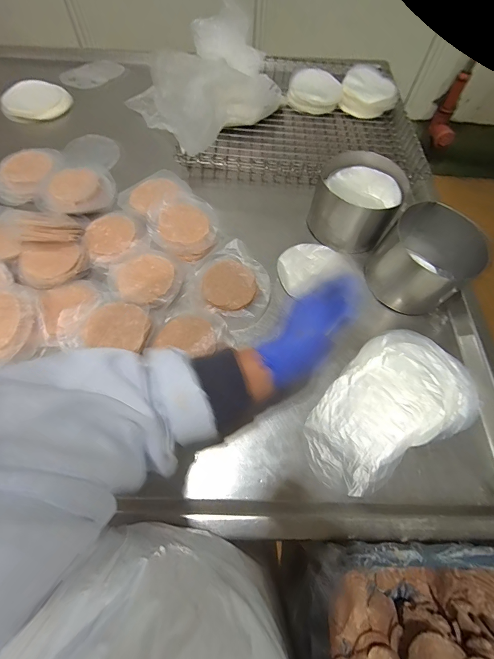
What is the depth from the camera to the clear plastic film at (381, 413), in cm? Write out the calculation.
Edges: (310, 467), (464, 366)
True span across the view ≈ 26.1 cm
Span in the image = √((464 - 310)² + (467 - 366)²) = 184 px
Focal length ≈ 310 px
Distance = focal length · true span / span in the image = 310 · 26.1 / 184 = 44.0 cm
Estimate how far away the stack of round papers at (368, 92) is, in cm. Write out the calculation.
Edges: (341, 92), (398, 92)
True span across the view ≈ 14.2 cm
Span in the image = 398 - 341 = 57 px
Distance = focal length · true span / span in the image = 310 · 14.2 / 57 = 77.2 cm
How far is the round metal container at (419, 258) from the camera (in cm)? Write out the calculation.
Edges: (463, 215), (391, 309)
True span across the view ≈ 19.6 cm
Span in the image = √((463 - 391)² + (309 - 215)²) = 118 px
Distance = focal length · true span / span in the image = 310 · 19.6 / 118 = 51.5 cm
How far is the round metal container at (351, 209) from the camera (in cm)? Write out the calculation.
Edges: (375, 152), (340, 252)
True span across the view ≈ 19.2 cm
Span in the image = √((375 - 340)² + (252 - 152)²) = 106 px
Distance = focal length · true span / span in the image = 310 · 19.2 / 106 = 56.2 cm
